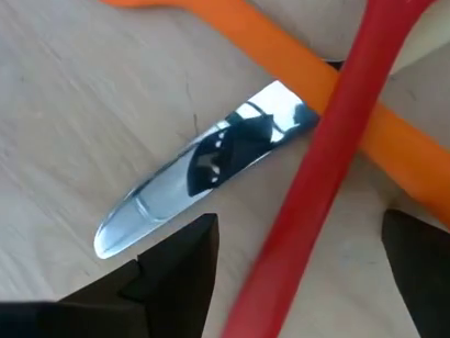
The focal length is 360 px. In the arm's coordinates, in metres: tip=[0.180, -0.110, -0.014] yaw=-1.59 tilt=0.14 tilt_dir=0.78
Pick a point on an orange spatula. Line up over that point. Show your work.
Orange spatula: at (240, 21)
Spot straight below the gripper: (299, 223)
Gap right in the image: about -0.015 m
Gap up in the image: about 0.059 m
Image right, in the arm's axes = (cos(yaw), sin(yaw)) = (cos(-1.59), sin(-1.59)) = (-0.019, -1.000)
Image up, in the arm's axes = (-sin(yaw), cos(yaw)) = (1.000, -0.019)
Move = gap right * image right + gap up * image up = -0.015 * (-0.019, -1.000) + 0.059 * (1.000, -0.019) = (0.059, 0.014) m
New position = tip + move = (0.180, -0.110) + (0.059, 0.014) = (0.239, -0.096) m
Length of the move = sqrt(0.059^2 + 0.014^2) = 0.061 m
Lined up to begin with (within 0.02 m)? 0.061 >= 0.02, so no
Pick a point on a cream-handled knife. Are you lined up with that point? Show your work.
Cream-handled knife: at (199, 169)
Spot straight below the gripper: (299, 223)
Gap right in the image: about -0.029 m
Gap up in the image: about 0.018 m
Image right, in the arm's axes = (cos(yaw), sin(yaw)) = (cos(-1.59), sin(-1.59)) = (-0.019, -1.000)
Image up, in the arm's axes = (-sin(yaw), cos(yaw)) = (1.000, -0.019)
Move = gap right * image right + gap up * image up = -0.029 * (-0.019, -1.000) + 0.018 * (1.000, -0.019) = (0.019, 0.029) m
New position = tip + move = (0.180, -0.110) + (0.019, 0.029) = (0.199, -0.081) m
Length of the move = sqrt(0.019^2 + 0.029^2) = 0.035 m
Lined up (within 0.02 m)? 0.035 >= 0.02, so no
